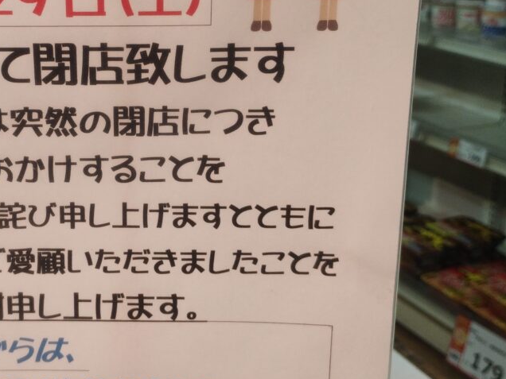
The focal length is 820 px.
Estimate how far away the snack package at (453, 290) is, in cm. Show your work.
Opposite edges: (422, 277), (484, 300)
Physical size ≈ 19.0 cm
Size in the image = √((484 − 422)² + (300 − 277)²) = 66 px
Depth = focal length × physical size ÷ size in the image = 820 × 19.0 ÷ 66 = 236.1 cm
